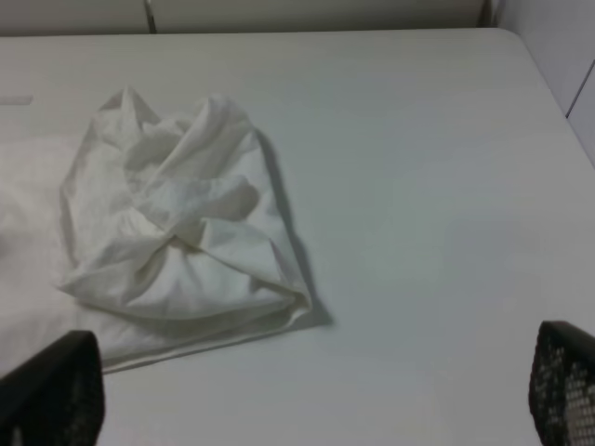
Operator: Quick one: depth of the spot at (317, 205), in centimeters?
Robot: 49.3 cm
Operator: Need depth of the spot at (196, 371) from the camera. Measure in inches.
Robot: 15.3 in
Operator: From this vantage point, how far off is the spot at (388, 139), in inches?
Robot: 21.7 in
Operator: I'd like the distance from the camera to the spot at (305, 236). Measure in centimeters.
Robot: 47.0 cm
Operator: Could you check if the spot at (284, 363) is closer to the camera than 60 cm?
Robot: Yes
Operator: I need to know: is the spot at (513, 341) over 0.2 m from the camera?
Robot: Yes
